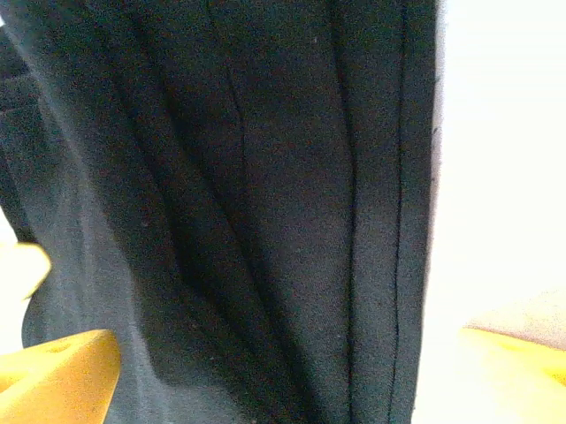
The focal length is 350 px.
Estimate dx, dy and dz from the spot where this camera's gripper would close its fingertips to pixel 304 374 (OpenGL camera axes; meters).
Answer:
(0.007, -0.019, -0.025)

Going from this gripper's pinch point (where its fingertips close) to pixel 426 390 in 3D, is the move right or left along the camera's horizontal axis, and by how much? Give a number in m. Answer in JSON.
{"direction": "right", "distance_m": 0.042}

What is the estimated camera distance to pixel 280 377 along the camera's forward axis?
0.119 m

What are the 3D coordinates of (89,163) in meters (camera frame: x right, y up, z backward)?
(-0.063, 0.017, -0.113)

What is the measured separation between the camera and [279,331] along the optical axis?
121 millimetres

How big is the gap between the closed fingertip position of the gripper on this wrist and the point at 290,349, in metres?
0.028

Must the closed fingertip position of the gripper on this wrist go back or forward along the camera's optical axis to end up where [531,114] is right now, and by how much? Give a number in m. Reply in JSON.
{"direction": "back", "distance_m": 0.022}

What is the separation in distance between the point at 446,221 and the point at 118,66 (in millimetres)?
114

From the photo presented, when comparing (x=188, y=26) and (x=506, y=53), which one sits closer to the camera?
(x=506, y=53)

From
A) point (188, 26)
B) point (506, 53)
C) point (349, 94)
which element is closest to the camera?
point (506, 53)

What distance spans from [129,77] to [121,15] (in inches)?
0.84

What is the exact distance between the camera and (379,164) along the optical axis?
93 mm

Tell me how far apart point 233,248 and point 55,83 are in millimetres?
80

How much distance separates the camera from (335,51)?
0.093 m

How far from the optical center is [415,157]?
3.47 inches

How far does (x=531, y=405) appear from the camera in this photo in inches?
2.56

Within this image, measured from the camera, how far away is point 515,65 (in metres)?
0.070

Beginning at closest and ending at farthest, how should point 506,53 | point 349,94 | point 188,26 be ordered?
point 506,53, point 349,94, point 188,26

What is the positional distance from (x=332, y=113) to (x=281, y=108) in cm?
1.7

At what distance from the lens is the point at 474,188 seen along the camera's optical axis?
0.265ft

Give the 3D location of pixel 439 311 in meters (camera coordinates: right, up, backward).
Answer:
(0.042, -0.026, -0.093)

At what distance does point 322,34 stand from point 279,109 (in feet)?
0.080

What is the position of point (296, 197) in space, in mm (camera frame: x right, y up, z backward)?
(4, 6, -109)

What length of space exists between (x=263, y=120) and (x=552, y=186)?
0.254ft

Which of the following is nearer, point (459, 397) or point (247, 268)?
point (459, 397)

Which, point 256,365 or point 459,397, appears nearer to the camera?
point 459,397

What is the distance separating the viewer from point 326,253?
107 mm
